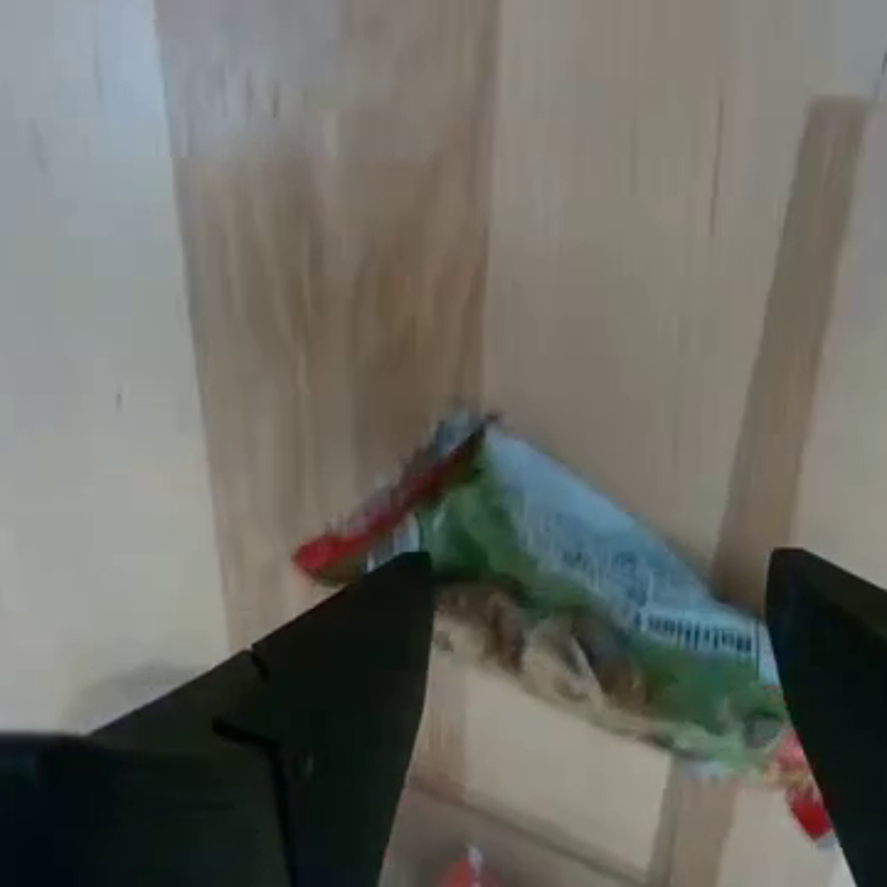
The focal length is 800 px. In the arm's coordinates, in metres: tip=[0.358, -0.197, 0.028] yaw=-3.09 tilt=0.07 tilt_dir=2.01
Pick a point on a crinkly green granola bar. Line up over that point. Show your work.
Crinkly green granola bar: pixel (577, 592)
Spot straight below the gripper: (590, 505)
Gap right in the picture ≈ -0.002 m
Gap up in the picture ≈ -0.011 m
Picture right, in the arm's axes = (cos(yaw), sin(yaw)) = (cos(-3.09), sin(-3.09)) = (-0.999, -0.052)
Picture up, in the arm's axes = (-sin(yaw), cos(yaw)) = (0.052, -0.999)
Move = gap right × picture right + gap up × picture up = -0.002 × (-0.999, -0.052) + (-0.011) × (0.052, -0.999) = (0.001, 0.011) m
Target = tip + move = (0.358, -0.197) + (0.001, 0.011) = (0.359, -0.186) m
Length of the move = √(0.001² + 0.011²) = 0.011 m
Already lined up (within 0.02 m)? 0.011 < 0.02, so yes
